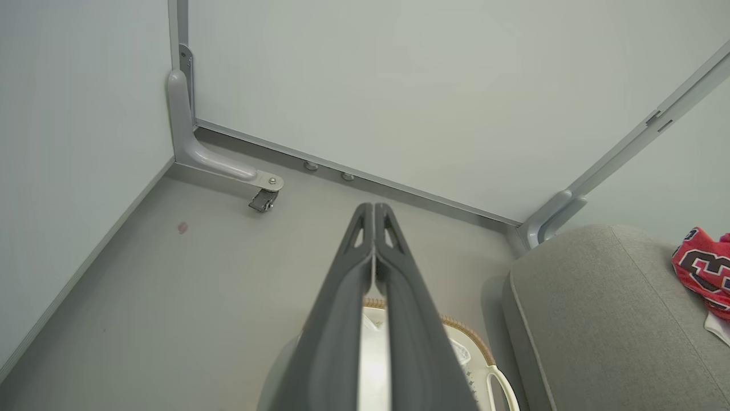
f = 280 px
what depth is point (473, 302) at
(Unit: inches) ~26.4 in.
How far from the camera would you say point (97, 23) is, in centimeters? ~26.7 cm.
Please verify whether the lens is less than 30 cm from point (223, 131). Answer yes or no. No.
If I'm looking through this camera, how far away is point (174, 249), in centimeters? ~50.0 cm.
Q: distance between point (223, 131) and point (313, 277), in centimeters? ~40.3 cm.
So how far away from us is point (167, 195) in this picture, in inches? ~22.2 in.
